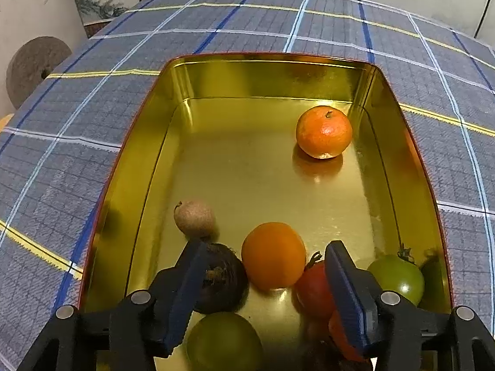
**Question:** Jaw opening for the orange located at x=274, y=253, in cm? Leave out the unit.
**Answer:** 3.3

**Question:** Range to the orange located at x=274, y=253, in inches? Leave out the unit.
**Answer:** 5.0

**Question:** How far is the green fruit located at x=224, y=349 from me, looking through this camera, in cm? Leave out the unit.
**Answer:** 10.0

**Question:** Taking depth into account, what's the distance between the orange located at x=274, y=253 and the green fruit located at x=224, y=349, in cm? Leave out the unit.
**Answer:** 5.3

